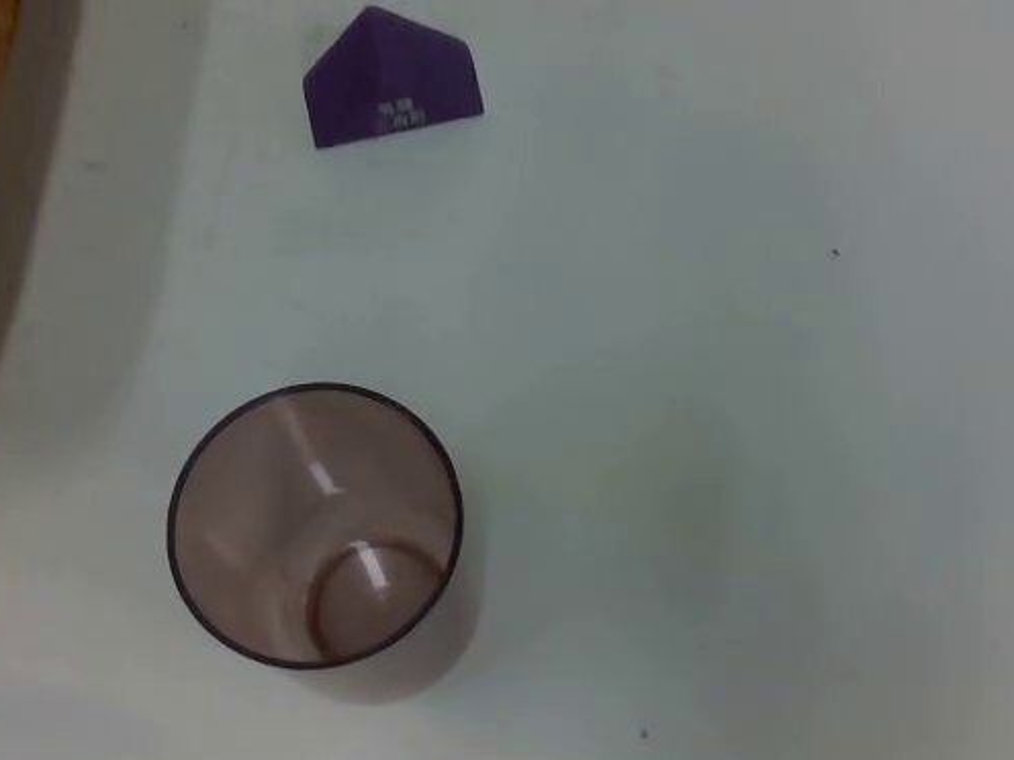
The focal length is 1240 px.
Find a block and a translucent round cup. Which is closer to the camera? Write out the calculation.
Block: pixel (397, 84), depth ≈ 41.8 cm
Translucent round cup: pixel (315, 524), depth ≈ 37.9 cm
Compare the depths: 37.9 < 41.8
Closer to the camera: translucent round cup
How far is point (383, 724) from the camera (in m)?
0.378
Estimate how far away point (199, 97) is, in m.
0.443
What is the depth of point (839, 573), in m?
0.387
